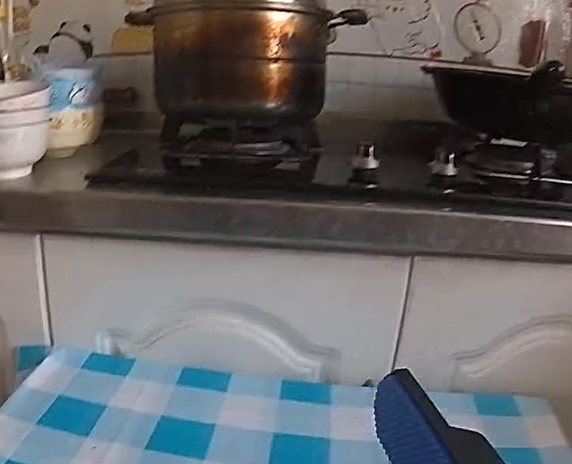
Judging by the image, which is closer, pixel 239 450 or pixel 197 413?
pixel 239 450

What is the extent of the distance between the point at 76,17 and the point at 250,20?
541 millimetres

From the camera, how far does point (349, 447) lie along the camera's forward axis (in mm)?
484

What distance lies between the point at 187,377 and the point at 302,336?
136mm

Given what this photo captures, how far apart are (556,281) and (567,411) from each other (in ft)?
0.648

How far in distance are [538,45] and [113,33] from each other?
887mm

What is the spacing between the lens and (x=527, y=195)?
589 mm

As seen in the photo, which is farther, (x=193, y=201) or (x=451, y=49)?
(x=451, y=49)

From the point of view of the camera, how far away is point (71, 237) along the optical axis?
555 millimetres

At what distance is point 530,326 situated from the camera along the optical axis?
1.901 ft

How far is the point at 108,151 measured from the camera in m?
0.741

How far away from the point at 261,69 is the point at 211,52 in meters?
0.067

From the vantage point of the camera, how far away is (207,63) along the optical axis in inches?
25.76

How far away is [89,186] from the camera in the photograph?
53.9 cm

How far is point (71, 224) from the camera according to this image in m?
0.525

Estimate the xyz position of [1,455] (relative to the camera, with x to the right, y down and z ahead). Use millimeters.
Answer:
(-249, 207, 398)

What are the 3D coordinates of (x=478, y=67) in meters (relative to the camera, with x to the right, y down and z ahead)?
(0.405, -0.328, 0.998)

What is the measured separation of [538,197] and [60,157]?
631 millimetres

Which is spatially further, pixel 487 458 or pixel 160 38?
pixel 160 38

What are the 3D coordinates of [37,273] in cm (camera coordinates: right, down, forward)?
(-28.8, 5.0, 56.9)

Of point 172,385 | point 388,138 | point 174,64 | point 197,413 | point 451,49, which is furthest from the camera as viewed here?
point 451,49

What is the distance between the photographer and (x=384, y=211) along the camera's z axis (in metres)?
0.514

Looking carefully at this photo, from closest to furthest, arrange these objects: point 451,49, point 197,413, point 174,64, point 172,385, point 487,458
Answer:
point 487,458 → point 197,413 → point 172,385 → point 174,64 → point 451,49
